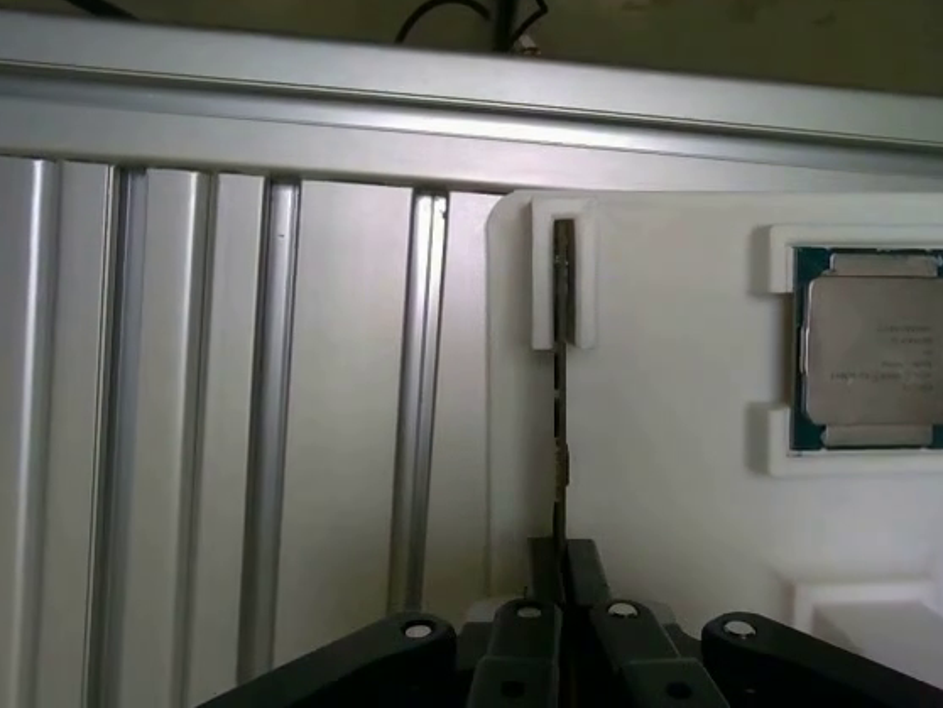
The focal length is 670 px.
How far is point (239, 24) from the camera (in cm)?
100.1
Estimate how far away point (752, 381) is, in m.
0.18
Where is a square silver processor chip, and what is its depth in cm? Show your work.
Position in the image: (883, 337)
Edge pixels: (883, 277), (883, 423)
Apparent size = 423 − 277 = 146 px
Actual size ≈ 3.7 cm
Distance from the camera = focal length × actual size ÷ apparent size = 670 × 3.7 ÷ 146 = 17.0 cm
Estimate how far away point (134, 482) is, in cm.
17.6
